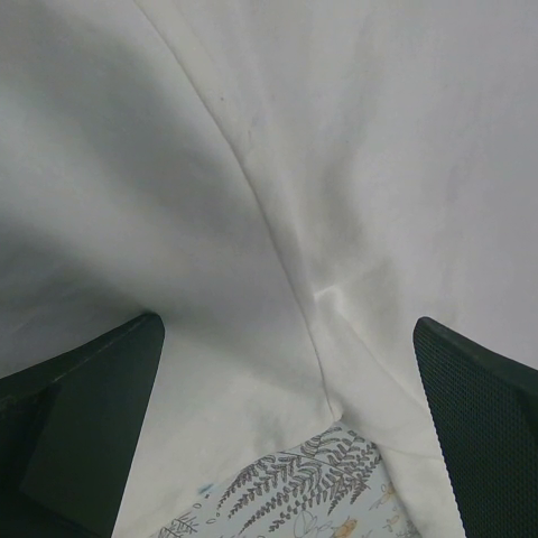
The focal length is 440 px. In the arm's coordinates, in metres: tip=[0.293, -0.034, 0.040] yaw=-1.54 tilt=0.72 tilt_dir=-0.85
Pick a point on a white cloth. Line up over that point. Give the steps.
White cloth: pixel (293, 178)
Where the gripper would land: (247, 295)
Gap right in the image ~ 0.020 m
Gap up in the image ~ 0.043 m
Image right, in the arm's axes = (cos(yaw), sin(yaw)) = (cos(-1.54), sin(-1.54)) = (0.031, -1.000)
Image up, in the arm's axes = (-sin(yaw), cos(yaw)) = (1.000, 0.031)
Move = gap right * image right + gap up * image up = 0.020 * (0.031, -1.000) + 0.043 * (1.000, 0.031) = (0.044, -0.019) m
Target = tip + move = (0.293, -0.034) + (0.044, -0.019) = (0.337, -0.053) m
Distance to move = sqrt(0.044**2 + (-0.019)**2) = 0.048 m
Lined up already (within 0.02 m)? 0.048 >= 0.02, so no
